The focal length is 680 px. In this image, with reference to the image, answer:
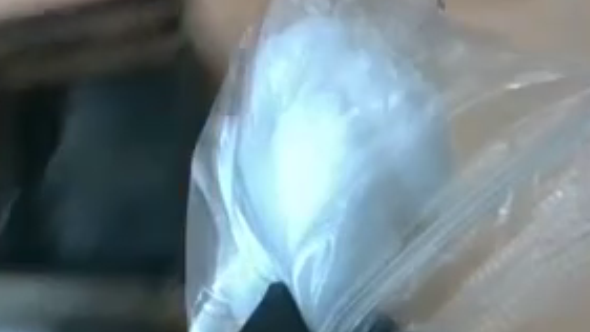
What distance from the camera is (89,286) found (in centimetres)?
24.5

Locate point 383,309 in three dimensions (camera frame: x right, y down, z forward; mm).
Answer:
(12, 20, 96)

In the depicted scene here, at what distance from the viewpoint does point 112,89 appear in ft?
1.029

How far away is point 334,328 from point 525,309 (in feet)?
0.539

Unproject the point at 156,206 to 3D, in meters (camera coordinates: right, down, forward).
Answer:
(-0.061, 0.018, 0.292)

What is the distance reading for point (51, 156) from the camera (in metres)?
0.320

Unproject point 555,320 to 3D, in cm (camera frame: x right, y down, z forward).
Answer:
(8.7, 5.2, 23.1)

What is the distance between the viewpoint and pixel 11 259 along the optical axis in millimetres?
317

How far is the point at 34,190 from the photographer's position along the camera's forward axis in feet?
1.049

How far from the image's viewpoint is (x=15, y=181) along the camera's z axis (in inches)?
12.80

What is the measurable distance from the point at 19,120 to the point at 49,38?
0.067 metres

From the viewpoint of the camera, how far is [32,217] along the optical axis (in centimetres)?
31.7

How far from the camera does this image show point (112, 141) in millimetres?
308

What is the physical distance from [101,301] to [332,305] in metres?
0.166

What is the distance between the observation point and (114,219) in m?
0.300
